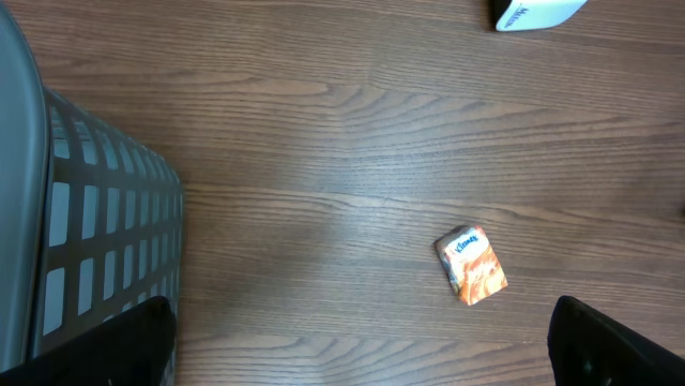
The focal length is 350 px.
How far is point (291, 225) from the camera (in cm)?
38.9
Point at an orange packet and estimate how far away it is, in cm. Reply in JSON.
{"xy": [469, 261], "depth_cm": 37.5}
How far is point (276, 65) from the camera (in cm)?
38.9
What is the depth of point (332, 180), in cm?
39.3
